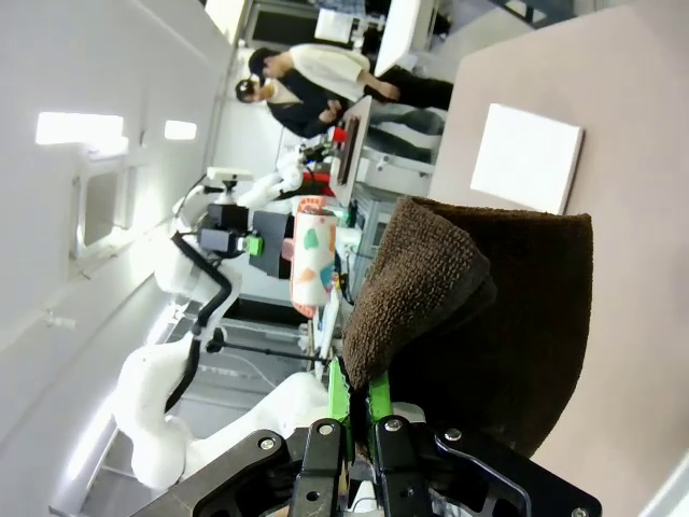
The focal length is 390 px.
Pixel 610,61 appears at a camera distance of 31.6 centimeters.
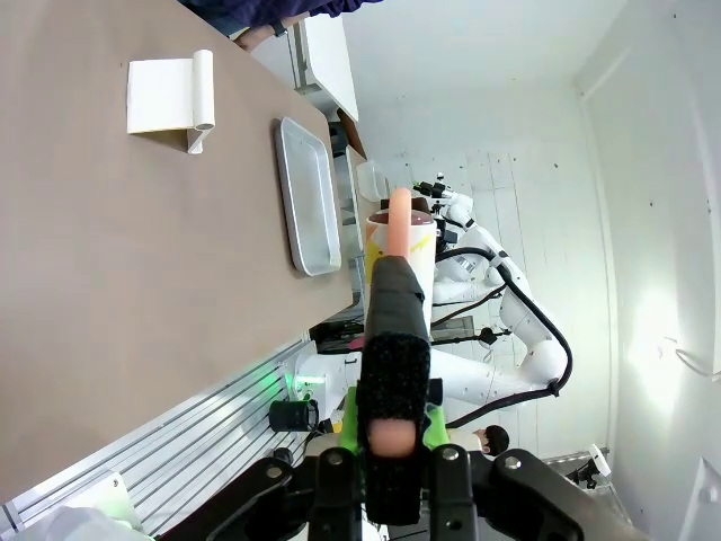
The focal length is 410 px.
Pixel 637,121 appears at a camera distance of 228.3 centimeters.
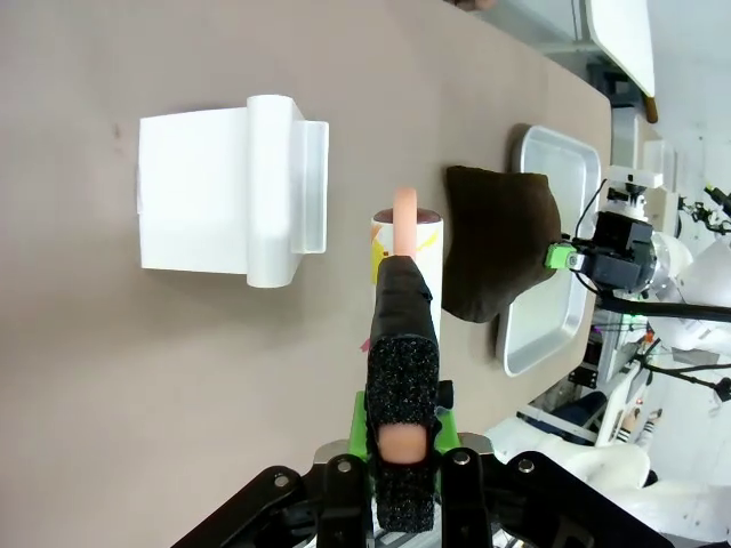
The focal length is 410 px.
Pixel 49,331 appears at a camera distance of 21.8 centimeters.
